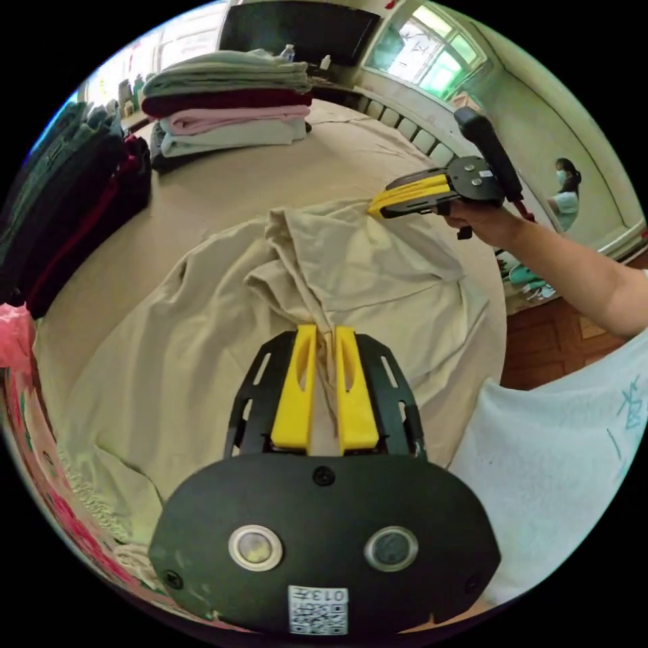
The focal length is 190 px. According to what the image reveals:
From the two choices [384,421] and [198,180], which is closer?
[384,421]

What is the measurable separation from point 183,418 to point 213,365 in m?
0.071

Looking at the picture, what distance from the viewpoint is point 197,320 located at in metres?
0.178

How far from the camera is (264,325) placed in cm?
19.7

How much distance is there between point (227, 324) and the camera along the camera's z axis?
185mm

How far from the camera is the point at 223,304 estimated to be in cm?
18.6

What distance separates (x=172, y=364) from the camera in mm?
164

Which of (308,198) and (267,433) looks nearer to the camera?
(267,433)

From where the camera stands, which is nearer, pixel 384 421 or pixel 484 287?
pixel 384 421

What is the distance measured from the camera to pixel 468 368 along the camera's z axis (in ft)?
0.878

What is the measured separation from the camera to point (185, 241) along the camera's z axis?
0.632 ft

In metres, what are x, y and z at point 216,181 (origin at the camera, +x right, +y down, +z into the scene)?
(-0.181, -0.239, 0.221)

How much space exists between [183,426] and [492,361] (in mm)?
507

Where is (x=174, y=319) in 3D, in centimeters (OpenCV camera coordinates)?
(-16.7, -1.0, 16.7)

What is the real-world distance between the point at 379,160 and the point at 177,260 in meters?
0.477

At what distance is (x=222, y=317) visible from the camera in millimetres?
184

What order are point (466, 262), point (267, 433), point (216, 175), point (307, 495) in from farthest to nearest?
point (466, 262) > point (216, 175) > point (267, 433) > point (307, 495)

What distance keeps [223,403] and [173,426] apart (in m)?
0.069

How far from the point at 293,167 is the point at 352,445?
0.396 m

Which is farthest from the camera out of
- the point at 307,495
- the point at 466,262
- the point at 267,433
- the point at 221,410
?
the point at 466,262

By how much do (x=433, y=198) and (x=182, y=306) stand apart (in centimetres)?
29.0

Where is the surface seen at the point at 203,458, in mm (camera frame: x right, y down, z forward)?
(-133, 139, 149)

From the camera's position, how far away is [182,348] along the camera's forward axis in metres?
0.170
